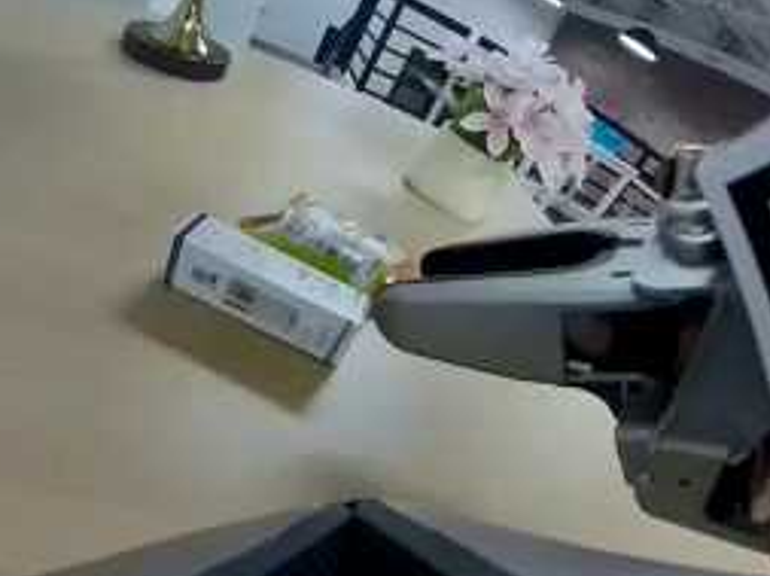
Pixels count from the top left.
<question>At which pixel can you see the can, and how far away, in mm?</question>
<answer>Not visible.</answer>
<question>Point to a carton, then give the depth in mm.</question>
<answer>(263, 284), 222 millimetres</answer>
